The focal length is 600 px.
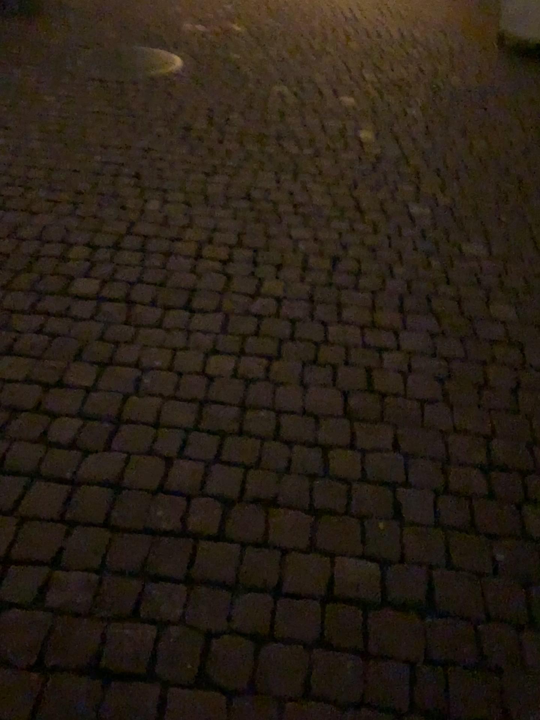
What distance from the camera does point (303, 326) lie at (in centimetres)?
196

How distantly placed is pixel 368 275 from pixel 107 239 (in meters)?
1.01

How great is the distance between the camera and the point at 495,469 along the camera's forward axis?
5.47 feet

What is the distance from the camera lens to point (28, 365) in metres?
1.81

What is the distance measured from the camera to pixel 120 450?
1584 millimetres

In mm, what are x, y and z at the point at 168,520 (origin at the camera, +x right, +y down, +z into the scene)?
(-239, 401, 1434)

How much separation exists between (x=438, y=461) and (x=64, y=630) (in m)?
1.00

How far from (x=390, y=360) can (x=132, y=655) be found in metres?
1.09

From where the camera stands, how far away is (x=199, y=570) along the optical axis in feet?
4.40

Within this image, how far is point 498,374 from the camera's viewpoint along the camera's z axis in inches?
75.4

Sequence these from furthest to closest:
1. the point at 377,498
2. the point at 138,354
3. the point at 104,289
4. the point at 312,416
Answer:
the point at 104,289 → the point at 138,354 → the point at 312,416 → the point at 377,498

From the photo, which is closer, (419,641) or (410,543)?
(419,641)

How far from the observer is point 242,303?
2049 millimetres

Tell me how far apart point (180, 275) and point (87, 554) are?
3.59ft

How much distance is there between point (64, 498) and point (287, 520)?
21.3 inches

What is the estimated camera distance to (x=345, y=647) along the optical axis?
1.23 m

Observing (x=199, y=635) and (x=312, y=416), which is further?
(x=312, y=416)

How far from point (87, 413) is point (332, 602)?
32.7 inches

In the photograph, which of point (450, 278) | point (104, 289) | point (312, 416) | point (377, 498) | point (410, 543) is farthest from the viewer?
point (450, 278)

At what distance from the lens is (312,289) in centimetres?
212

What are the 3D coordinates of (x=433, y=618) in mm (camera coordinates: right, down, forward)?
(347, 562, 1268)

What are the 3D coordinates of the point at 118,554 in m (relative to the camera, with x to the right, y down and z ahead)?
(-0.34, 0.45, 1.35)

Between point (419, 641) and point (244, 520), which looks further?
point (244, 520)
